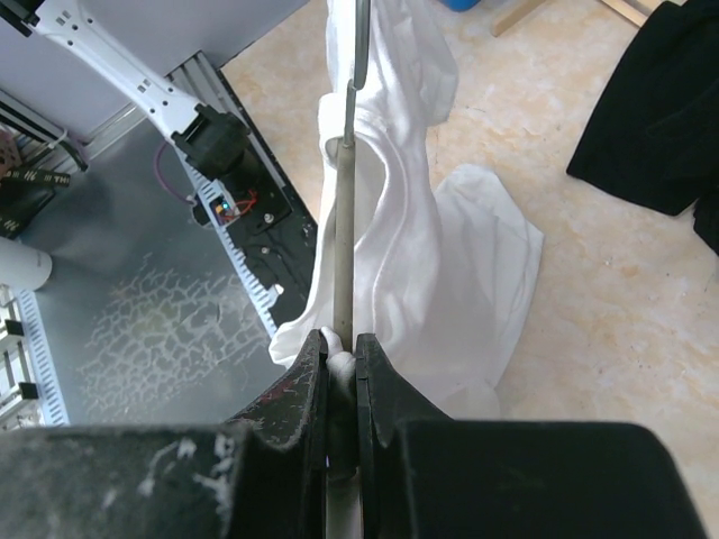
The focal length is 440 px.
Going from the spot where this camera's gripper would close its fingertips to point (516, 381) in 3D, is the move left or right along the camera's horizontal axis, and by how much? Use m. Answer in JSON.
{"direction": "right", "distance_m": 0.184}

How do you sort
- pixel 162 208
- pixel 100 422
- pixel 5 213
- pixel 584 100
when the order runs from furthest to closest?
pixel 5 213 → pixel 162 208 → pixel 100 422 → pixel 584 100

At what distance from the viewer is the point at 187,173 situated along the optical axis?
733 mm

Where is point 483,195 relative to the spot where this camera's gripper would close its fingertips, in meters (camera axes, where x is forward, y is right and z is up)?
(0.407, 0.161, 0.118)

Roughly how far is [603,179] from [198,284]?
0.572 m

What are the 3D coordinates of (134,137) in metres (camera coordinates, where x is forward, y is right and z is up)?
(0.796, -0.411, 0.248)

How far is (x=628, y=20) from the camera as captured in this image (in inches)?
23.19

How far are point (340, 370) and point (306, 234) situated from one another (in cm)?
54.2

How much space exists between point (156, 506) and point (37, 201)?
38.03 inches

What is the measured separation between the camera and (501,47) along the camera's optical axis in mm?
635

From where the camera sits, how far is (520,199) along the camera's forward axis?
564mm

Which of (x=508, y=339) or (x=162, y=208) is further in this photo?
(x=162, y=208)

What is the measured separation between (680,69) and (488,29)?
262 mm

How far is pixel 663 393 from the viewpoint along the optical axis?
0.461 m

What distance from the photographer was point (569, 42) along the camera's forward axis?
608mm

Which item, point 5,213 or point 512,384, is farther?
point 5,213

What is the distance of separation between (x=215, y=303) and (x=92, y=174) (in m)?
0.389

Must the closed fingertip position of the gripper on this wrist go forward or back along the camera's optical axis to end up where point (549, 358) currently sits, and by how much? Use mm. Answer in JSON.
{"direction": "forward", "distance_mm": 353}

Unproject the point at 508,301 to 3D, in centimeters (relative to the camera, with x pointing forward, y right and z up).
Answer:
(50.4, 17.1, -3.2)

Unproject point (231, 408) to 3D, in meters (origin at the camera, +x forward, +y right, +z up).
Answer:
(0.587, -0.170, -0.180)

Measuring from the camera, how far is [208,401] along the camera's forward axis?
0.599 metres

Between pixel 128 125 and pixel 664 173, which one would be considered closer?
pixel 664 173

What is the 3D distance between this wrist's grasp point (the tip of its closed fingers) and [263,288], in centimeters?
49.6

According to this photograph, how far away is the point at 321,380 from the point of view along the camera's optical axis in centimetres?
9.5

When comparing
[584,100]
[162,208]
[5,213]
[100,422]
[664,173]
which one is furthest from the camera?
[5,213]

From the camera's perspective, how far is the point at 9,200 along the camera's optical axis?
2.578ft

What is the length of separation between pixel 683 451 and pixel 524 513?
54.6 cm
